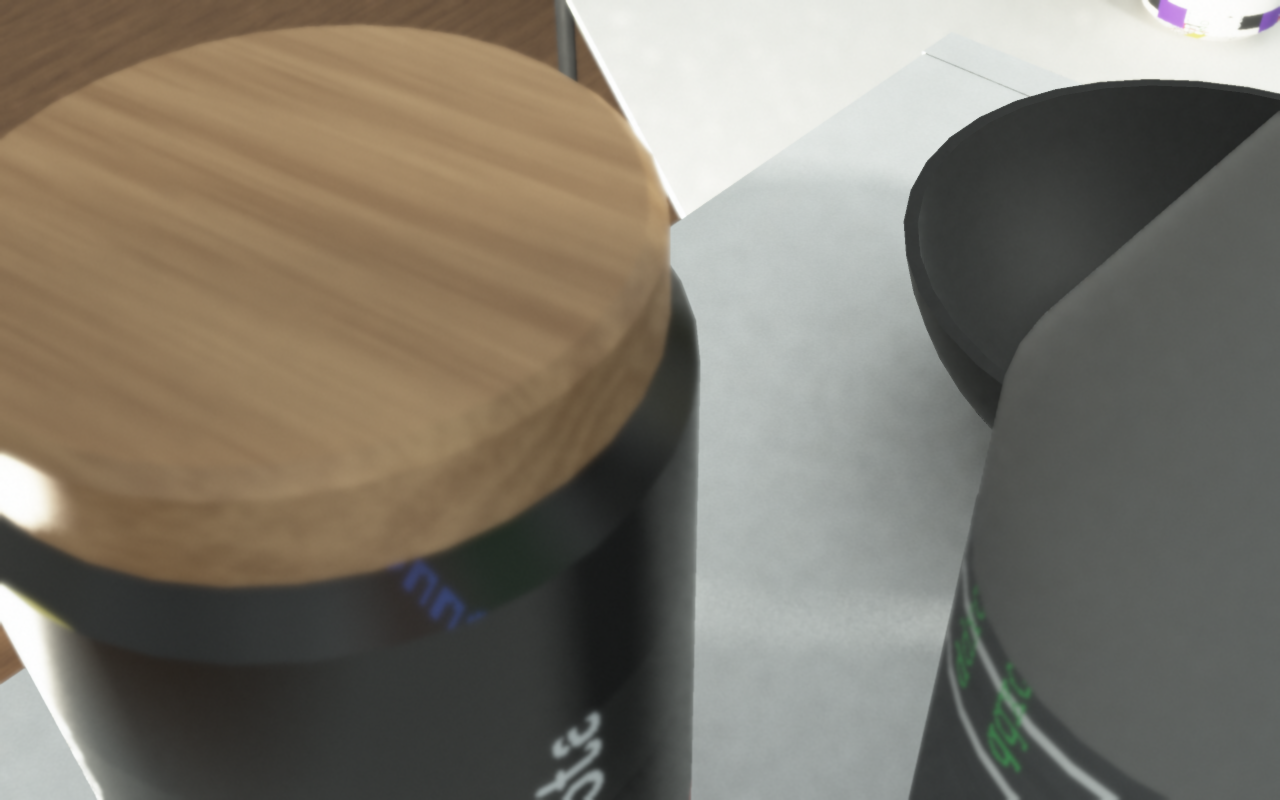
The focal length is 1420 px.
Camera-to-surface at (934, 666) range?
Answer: 27.9 cm
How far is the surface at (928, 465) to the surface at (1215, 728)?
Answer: 19.6 cm
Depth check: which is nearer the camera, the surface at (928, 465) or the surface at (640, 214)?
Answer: The surface at (640, 214)
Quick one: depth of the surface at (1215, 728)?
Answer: 12.3 cm
